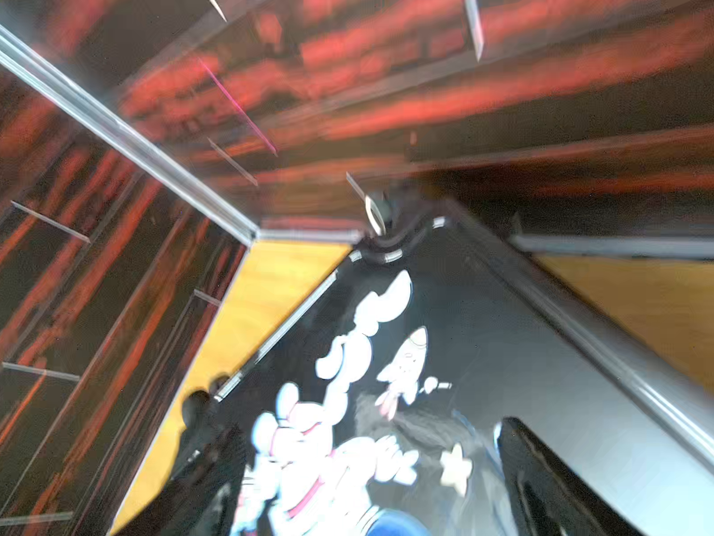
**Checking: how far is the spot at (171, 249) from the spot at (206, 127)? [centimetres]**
33.4 centimetres

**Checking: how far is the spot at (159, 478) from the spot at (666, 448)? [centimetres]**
75.4 centimetres

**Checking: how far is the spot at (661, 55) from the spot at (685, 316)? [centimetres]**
25.0 centimetres

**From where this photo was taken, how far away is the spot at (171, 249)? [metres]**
0.703 metres

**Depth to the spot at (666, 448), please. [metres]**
0.130 metres

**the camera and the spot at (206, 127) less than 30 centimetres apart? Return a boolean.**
false

